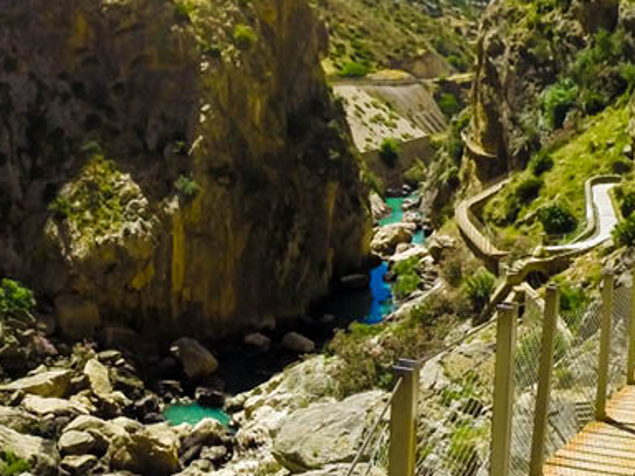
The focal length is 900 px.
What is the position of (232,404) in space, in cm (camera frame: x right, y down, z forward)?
(-292, 575, 3173)

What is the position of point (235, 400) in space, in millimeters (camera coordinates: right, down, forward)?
(-2815, 5657, 31826)

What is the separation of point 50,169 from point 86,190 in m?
2.13

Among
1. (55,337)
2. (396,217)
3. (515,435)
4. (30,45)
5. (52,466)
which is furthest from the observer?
(396,217)

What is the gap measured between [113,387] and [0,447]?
7192mm

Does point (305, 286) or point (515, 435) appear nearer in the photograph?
point (515, 435)

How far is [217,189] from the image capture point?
40271mm

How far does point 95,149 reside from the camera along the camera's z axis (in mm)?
38831

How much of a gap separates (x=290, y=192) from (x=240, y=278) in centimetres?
618

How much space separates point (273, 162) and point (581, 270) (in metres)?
21.5

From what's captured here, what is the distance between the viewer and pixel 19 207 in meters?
37.9

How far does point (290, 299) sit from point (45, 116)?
46.0 ft

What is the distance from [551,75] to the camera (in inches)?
2185

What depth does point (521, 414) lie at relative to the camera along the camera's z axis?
6.94 metres

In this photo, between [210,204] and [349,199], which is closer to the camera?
[210,204]

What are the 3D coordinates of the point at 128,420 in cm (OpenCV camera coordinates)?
(-589, 571, 2887)

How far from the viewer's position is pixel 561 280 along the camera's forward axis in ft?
85.1

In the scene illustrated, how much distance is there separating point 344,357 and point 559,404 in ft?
69.5

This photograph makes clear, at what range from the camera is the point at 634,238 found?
2632 centimetres

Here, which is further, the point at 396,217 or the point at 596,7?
the point at 396,217

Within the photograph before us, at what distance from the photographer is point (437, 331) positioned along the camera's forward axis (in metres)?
29.1

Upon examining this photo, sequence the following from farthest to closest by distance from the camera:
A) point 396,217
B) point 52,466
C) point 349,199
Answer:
point 396,217 → point 349,199 → point 52,466

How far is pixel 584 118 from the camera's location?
49.6 metres
